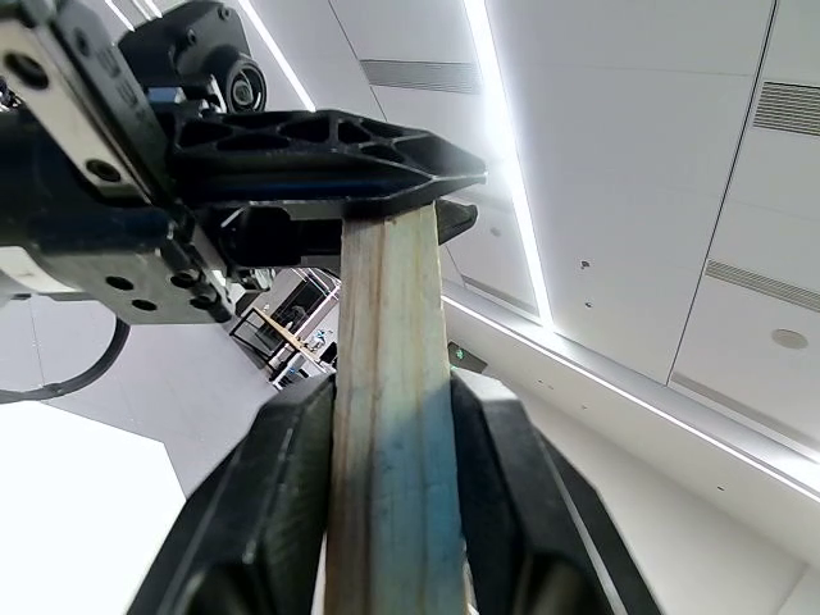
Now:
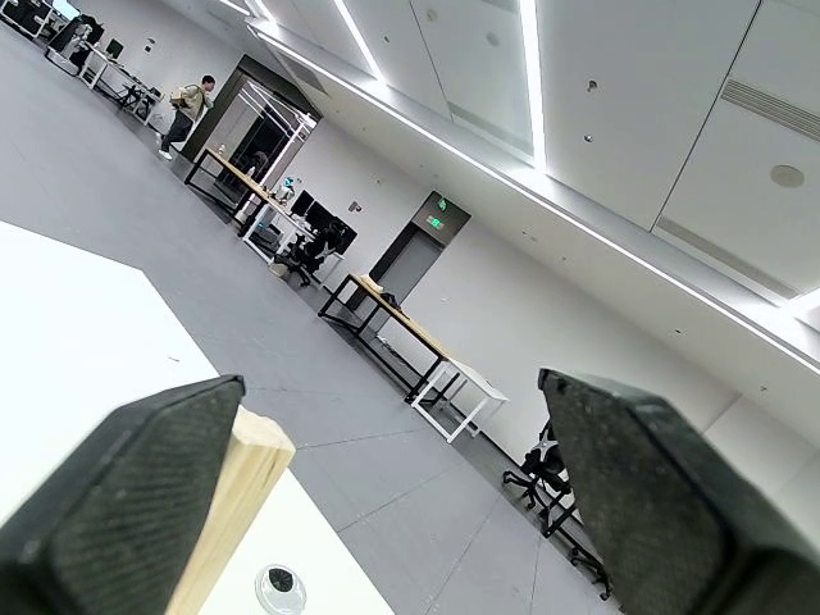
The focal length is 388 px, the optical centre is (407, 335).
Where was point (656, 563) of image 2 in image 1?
on the gripper
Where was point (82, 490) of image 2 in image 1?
on the gripper
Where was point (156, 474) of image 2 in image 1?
on the gripper
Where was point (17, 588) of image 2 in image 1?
on the gripper
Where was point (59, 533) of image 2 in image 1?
on the gripper
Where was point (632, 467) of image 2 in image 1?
on the gripper
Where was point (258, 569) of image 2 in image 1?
out of view
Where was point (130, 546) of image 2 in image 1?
on the gripper
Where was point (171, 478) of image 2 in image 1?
on the gripper
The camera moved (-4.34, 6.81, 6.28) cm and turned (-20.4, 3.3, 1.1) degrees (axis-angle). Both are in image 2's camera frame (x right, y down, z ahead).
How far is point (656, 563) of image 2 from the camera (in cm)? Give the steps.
In image 1: it moves with the camera, so can't triangulate
Depth by eye ≈ 6.0 cm
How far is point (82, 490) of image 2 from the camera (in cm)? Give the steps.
In image 1: it moves with the camera, so can't triangulate
Depth by eye ≈ 5.2 cm
